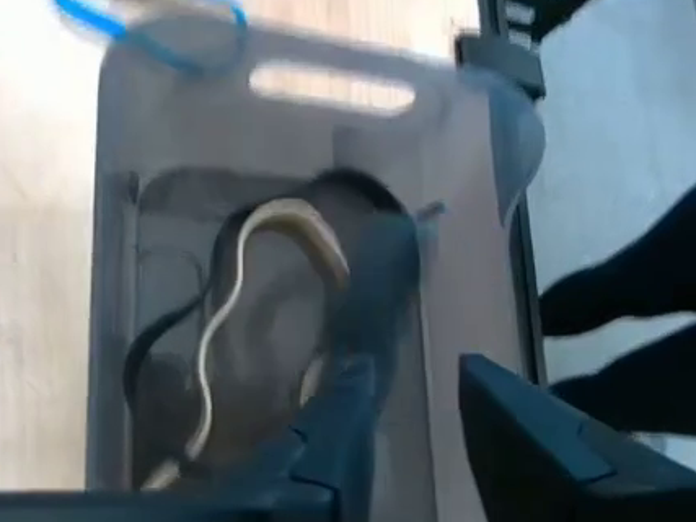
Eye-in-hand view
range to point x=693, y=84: 174 cm
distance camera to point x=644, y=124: 159 cm
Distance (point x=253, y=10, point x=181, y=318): 14 cm
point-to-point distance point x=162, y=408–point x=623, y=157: 163 cm
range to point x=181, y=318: 19 cm
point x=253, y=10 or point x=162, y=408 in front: point x=162, y=408
